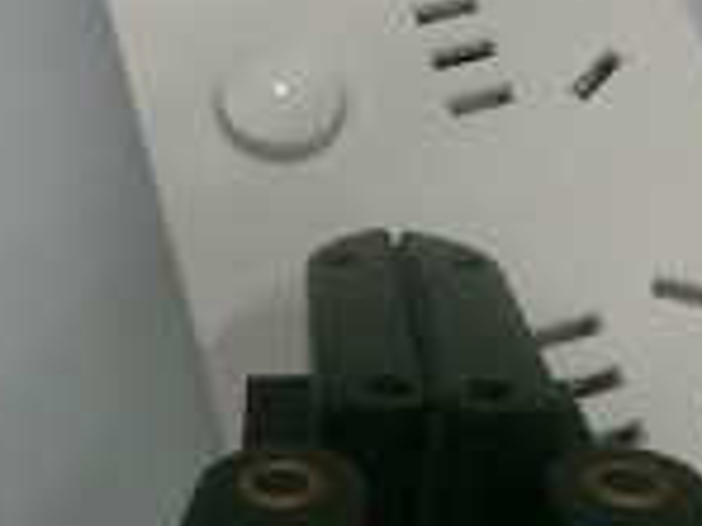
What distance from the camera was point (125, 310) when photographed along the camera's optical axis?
0.144 metres

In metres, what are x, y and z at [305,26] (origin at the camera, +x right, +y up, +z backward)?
(-0.006, 0.029, -0.130)

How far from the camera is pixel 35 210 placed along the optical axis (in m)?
0.150

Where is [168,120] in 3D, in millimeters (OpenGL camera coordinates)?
(-22, 17, -125)

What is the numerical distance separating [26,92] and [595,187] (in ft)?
0.284

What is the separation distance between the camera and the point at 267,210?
120 millimetres

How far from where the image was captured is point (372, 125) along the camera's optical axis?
0.410 ft

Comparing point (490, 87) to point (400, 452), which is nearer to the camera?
point (400, 452)

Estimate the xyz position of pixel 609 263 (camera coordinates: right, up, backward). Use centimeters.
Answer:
(2.9, 0.0, -11.9)

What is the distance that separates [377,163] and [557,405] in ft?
0.161

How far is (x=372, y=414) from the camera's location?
8.1cm

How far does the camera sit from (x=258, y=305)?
114 mm

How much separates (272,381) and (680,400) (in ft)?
0.156

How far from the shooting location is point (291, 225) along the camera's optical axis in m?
0.120

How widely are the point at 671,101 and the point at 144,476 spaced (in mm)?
82

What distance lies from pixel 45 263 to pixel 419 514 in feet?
0.274

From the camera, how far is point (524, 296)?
0.117 metres

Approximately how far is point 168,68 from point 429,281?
0.049 meters

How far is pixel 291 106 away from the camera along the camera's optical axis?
12.4 cm
